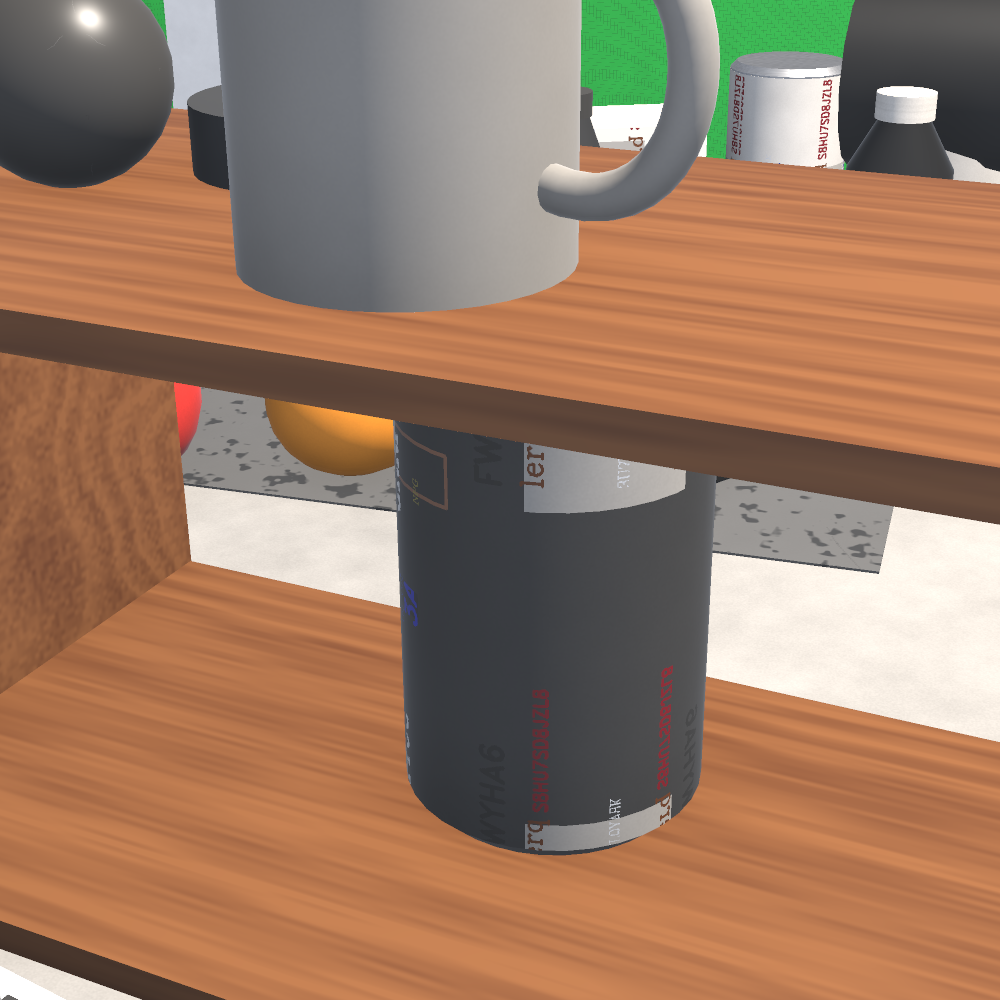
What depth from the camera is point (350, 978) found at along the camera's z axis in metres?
0.393

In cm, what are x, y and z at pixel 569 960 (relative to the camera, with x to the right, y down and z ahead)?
(1.7, 11.4, 39.8)

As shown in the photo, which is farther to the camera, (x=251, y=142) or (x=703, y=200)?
(x=703, y=200)

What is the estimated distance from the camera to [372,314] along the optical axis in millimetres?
327

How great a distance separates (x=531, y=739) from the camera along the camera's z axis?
41.4cm

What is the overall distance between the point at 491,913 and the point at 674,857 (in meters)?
0.054

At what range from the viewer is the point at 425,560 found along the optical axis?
411 millimetres

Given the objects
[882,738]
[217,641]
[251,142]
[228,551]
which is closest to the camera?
[251,142]

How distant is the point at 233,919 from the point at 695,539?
15.3 centimetres

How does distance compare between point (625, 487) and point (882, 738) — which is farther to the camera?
point (882, 738)

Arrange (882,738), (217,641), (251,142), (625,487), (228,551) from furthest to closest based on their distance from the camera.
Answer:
(228,551), (217,641), (882,738), (625,487), (251,142)

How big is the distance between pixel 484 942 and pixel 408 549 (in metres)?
0.101

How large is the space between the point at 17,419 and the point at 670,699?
223 mm

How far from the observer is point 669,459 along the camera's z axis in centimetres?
27.8

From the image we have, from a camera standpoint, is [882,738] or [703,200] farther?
[882,738]

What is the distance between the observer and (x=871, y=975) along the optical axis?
39.2 cm

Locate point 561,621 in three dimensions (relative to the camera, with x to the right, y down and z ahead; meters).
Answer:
(0.015, 0.030, 0.399)

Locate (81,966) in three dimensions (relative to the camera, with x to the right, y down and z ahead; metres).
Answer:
(-0.105, 0.118, 0.406)

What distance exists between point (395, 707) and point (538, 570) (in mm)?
129

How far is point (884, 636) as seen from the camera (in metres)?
0.563

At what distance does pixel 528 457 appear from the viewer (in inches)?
15.03

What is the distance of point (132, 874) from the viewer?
1.411ft

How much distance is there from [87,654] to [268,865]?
0.137m
